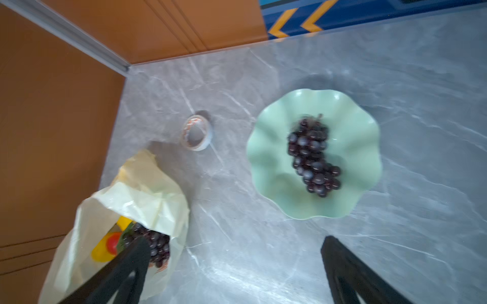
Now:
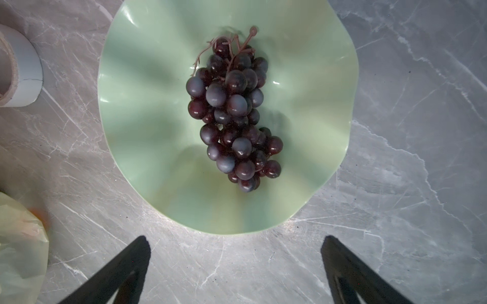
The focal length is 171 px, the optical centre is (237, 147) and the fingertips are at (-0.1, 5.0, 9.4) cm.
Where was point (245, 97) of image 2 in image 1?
[319, 142]
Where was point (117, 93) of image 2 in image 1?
[254, 141]
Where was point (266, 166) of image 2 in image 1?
[331, 181]
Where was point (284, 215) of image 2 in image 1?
[345, 210]
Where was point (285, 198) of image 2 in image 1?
[345, 200]
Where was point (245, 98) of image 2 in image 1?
[319, 142]
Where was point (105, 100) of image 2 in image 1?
[250, 143]
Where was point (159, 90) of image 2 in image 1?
[270, 142]
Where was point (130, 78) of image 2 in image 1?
[262, 135]
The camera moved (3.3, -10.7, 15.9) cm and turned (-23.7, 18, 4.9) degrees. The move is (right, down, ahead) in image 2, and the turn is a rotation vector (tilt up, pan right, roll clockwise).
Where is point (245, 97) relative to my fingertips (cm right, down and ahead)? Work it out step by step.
In image 1: (319, 142)
Lens distortion: small, but non-square pixels can throw off triangulation
Depth: about 15.9 cm
Right of the camera: about 0.8 cm
Down from the camera: about -4.3 cm
Offset = (right, down, depth) - fingertips = (0.8, -4.3, 15.9) - (-0.1, 5.0, 9.4) = (0.9, -9.3, 6.5) cm
If I closed now, would that point be between the fingertips? no
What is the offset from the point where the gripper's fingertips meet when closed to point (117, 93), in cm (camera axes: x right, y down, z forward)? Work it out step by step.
In image 1: (254, 141)
Lens distortion: small
Without the rotation = (254, 141) rotated by (23.7, -18, -4.9) degrees = (194, 64)
Shift in x = 194 - 117 = 77 px
Pixels from centre = 194 - 237 = -43 px
Depth = (focal length * move right - pixels from centre * move ahead) / shift = (171 * 3.3 - (-43) * 15.9) / 77 = (564.3 - (-683.7)) / 77 = 1248 / 77 = 16.2 cm
Right of the camera: about -11.4 cm
Down from the camera: about -4.8 cm
Offset = (right, down, depth) - fingertips = (-11.4, -4.8, 16.2) - (-0.1, 5.0, 9.4) = (-11.3, -9.8, 6.8) cm
If I closed now, would that point be between the fingertips? no
